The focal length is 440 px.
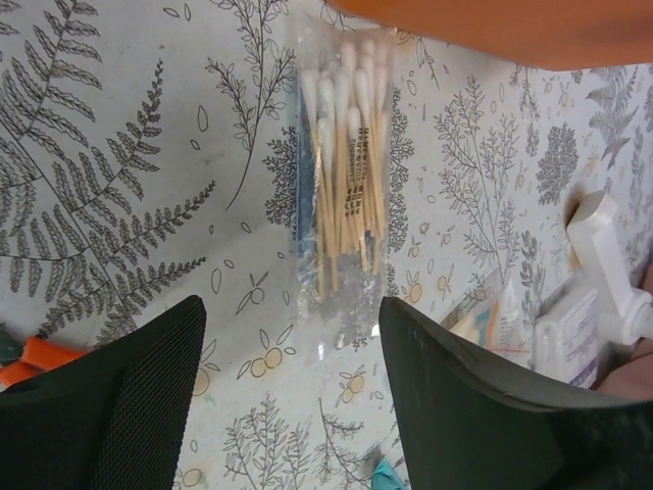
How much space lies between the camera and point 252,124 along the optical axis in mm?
165

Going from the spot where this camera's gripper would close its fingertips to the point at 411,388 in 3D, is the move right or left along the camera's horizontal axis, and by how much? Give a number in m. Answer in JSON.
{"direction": "right", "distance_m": 0.033}

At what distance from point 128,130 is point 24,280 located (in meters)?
0.055

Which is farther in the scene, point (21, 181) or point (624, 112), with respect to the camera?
point (624, 112)

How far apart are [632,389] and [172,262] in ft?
1.535

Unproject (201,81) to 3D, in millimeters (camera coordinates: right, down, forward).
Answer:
(-43, -56, 149)

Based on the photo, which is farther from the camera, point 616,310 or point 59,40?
point 616,310

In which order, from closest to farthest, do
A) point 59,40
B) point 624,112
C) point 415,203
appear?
point 59,40
point 415,203
point 624,112

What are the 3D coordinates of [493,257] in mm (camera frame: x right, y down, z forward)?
(109, 9, 300)

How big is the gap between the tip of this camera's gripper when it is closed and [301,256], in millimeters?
45

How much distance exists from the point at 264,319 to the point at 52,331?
8.1 cm

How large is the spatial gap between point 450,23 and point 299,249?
4.37 inches

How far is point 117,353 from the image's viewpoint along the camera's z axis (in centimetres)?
8.8

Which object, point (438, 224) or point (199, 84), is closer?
point (199, 84)

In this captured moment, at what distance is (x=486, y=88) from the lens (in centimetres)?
25.7

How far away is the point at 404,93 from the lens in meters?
0.215

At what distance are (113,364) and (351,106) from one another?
0.444ft

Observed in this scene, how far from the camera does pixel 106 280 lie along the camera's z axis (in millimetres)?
140

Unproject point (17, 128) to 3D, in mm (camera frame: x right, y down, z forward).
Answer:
(-86, -33, 116)

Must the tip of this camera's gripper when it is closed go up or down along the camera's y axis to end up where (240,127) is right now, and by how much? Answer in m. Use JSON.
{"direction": "up", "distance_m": 0.063}

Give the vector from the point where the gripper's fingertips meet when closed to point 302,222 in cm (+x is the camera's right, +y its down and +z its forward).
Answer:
(0.2, -3.0, 3.9)

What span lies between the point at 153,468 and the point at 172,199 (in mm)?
88

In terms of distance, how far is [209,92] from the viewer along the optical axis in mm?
151

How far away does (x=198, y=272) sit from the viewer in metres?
0.161

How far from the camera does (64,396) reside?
0.062m

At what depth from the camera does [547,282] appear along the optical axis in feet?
1.190

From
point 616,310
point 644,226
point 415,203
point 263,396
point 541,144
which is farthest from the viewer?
point 644,226
